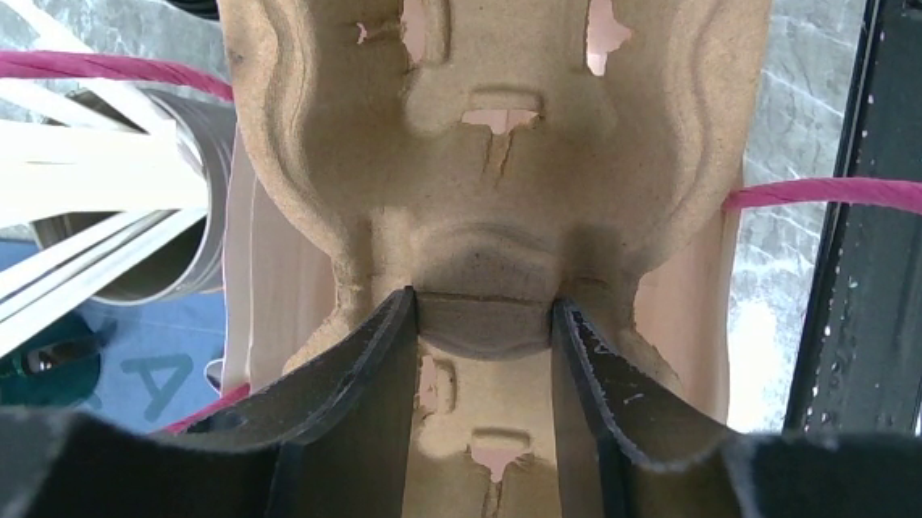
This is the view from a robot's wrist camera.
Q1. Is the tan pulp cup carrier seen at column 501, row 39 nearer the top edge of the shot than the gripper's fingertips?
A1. Yes.

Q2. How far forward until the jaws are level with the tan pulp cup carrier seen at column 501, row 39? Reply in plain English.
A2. The remaining forward travel before the fingers are even with the tan pulp cup carrier seen at column 501, row 39 is 5.7cm.

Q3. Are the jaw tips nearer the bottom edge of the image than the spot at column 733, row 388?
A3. No.

